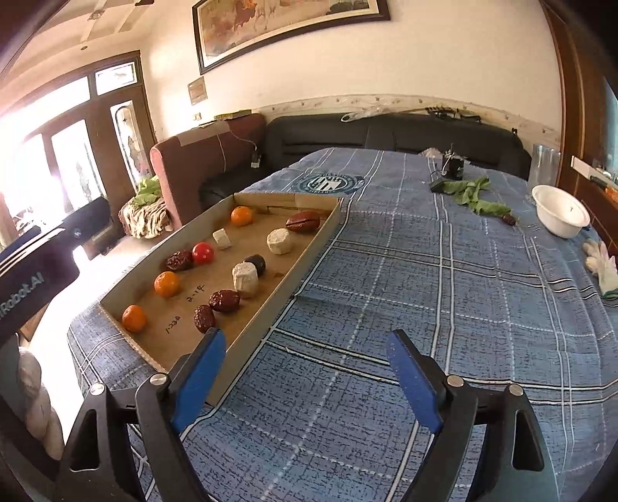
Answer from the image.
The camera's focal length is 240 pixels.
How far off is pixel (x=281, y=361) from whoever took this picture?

About 18.3 cm from the camera.

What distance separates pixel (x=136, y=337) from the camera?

Its depth is about 20.7 cm.

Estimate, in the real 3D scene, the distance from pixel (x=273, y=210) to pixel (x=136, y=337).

Somewhere around 28.3 cm.

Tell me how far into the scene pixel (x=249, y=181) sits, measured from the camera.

I'd estimate 149.5 cm.

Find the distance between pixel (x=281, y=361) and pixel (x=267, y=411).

Just about 4.5 cm.

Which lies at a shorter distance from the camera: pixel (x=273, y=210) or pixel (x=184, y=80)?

pixel (x=273, y=210)

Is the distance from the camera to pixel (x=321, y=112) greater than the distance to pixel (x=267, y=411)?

yes

